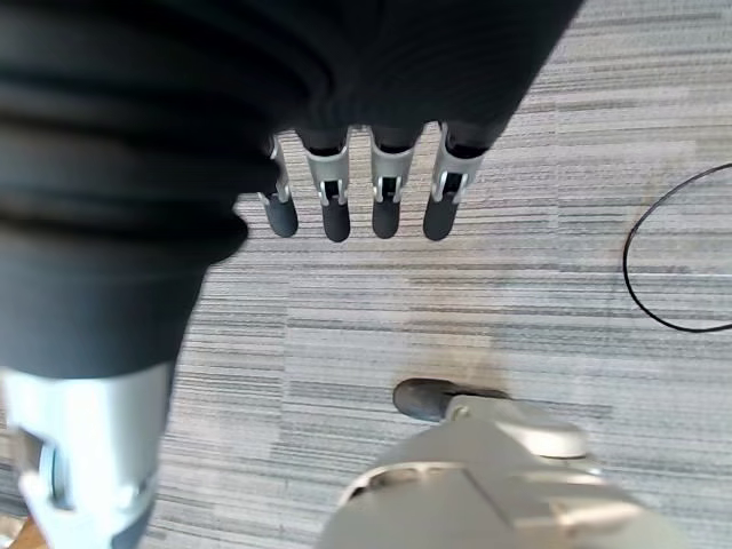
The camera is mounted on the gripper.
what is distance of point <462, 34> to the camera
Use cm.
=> 6.3
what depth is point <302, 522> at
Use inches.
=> 24.1
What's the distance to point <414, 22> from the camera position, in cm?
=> 6.1
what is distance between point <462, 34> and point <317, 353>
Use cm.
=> 57.7
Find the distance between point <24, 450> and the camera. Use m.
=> 0.088
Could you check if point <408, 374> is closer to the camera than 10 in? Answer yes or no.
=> No.
